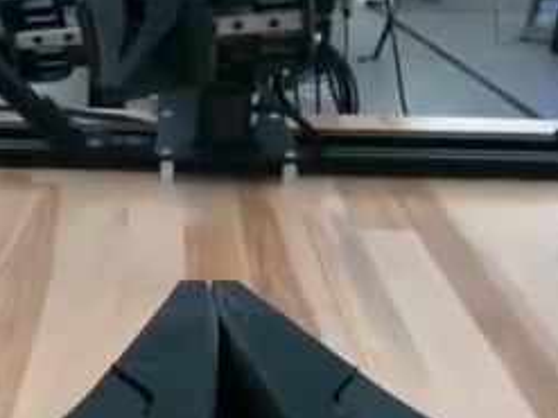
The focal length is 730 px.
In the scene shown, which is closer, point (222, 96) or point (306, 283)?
point (306, 283)

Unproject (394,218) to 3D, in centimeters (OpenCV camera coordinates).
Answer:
(8.7, 0.7, 60.5)

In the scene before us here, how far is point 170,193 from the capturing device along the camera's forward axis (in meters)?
0.610

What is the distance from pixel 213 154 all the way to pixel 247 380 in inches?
22.44

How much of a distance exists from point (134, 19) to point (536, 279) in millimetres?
319

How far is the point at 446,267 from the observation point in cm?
53.4

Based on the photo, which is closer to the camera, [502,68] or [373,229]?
[373,229]

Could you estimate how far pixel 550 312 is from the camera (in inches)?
19.44

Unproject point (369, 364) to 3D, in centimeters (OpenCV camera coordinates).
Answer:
(4.7, 8.5, 42.3)

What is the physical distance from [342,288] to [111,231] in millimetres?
171

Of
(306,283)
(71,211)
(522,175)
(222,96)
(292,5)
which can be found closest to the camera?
(292,5)

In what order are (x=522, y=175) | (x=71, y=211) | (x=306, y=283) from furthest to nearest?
1. (x=522, y=175)
2. (x=71, y=211)
3. (x=306, y=283)

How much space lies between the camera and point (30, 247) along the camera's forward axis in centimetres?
50.3

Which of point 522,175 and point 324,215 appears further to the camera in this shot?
point 522,175

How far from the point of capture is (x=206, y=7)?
39.5cm

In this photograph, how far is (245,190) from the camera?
0.628 meters

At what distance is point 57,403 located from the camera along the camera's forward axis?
1.192ft

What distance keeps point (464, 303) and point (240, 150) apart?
0.242m

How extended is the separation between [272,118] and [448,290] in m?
0.252

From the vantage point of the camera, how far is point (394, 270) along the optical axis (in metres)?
0.527

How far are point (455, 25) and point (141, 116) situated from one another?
4.776 m

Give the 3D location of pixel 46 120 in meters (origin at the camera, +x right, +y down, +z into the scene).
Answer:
(-0.207, -0.078, 0.631)

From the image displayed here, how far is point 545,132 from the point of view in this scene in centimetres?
76.9
